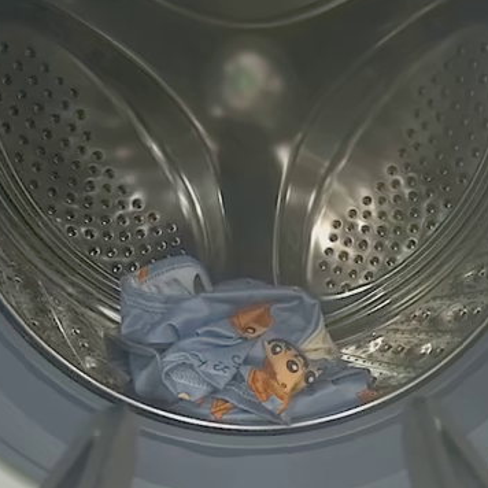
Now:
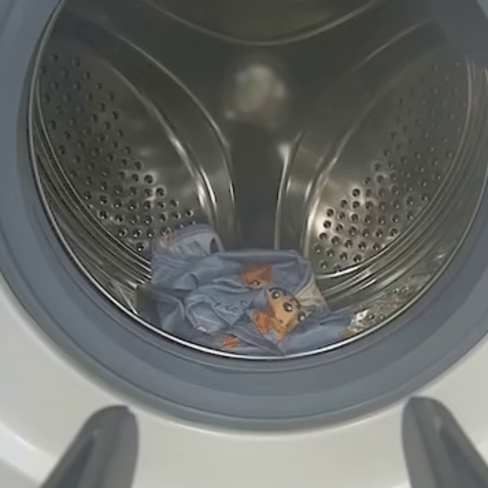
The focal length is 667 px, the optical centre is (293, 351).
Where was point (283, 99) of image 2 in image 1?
[280, 92]
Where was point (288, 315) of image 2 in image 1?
[293, 377]
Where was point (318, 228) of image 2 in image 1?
[323, 242]
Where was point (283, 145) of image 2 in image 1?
[281, 148]
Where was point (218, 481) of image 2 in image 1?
out of view
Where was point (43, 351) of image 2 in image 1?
out of view
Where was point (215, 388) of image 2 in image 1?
out of view
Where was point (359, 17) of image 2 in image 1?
out of view
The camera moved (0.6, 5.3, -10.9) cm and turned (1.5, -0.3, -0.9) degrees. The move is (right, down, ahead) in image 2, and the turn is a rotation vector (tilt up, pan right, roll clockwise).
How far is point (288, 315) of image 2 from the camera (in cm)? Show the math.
In image 1: (293, 377)
Lens distortion: small
Corrected for the turn = (293, 377) rotated by (-1.5, 0.3, 0.9) degrees = (296, 395)
Shift in y = 395 - 315 = 80 px
Pixels from centre = 395 - 351 = 44 px
Depth = (focal length · move down - pixels from centre · move ahead) / shift = (667 · 5.3 - 44 · (-10.9)) / 80 = (3535.1 - (-479.6)) / 80 = 4014.7 / 80 = 50.2 cm
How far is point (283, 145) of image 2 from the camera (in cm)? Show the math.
In image 1: (281, 148)
Lens distortion: small
Corrected for the turn = (281, 148) rotated by (-1.5, 0.3, 0.9) degrees = (288, 167)
Shift in y = 167 - 145 = 22 px
Pixels from centre = 167 - 351 = -184 px
Depth = (focal length · move down - pixels from centre · move ahead) / shift = (667 · 5.3 - (-184) · (-10.9)) / 22 = (3535.1 - 2005.6) / 22 = 1529.5 / 22 = 69.5 cm
